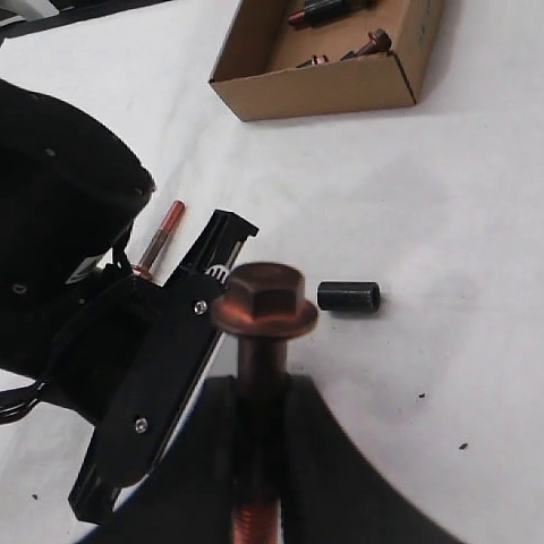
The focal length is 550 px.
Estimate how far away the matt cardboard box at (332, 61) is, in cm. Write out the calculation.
Physical size ≈ 15.0 cm
Edge pixels: (217, 61), (427, 61)
Apparent size = 427 − 217 = 210 px
Depth = focal length × physical size / apparent size = 550 × 15.0 / 210 = 39.3 cm
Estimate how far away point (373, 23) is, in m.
0.418
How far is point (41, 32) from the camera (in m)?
0.694
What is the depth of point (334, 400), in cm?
30.8
